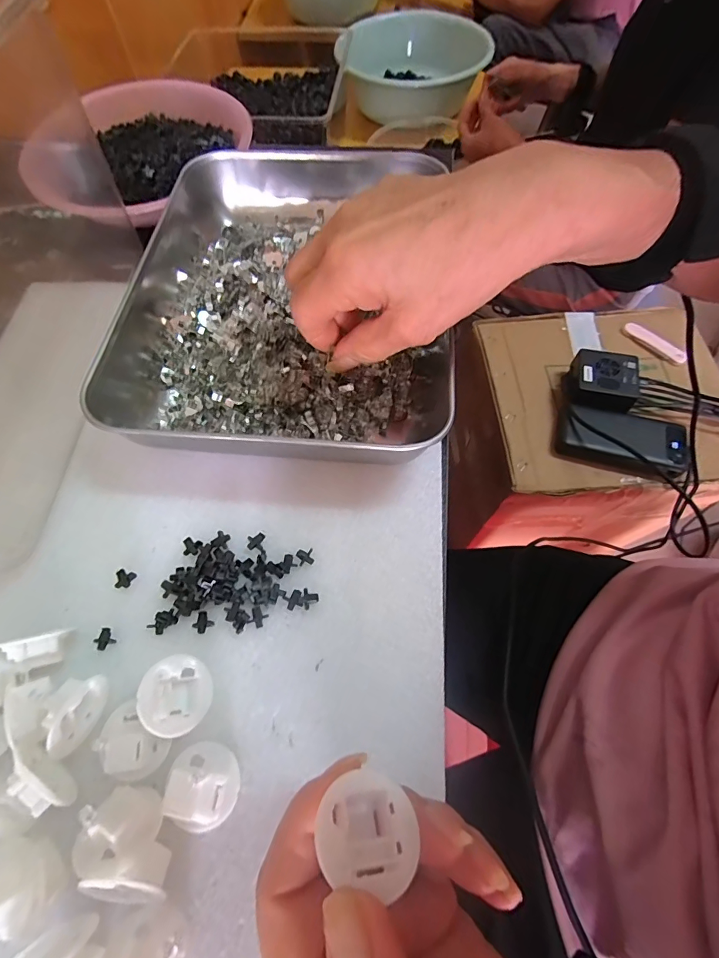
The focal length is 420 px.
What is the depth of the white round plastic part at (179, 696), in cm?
19.2
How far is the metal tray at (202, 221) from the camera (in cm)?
28.4
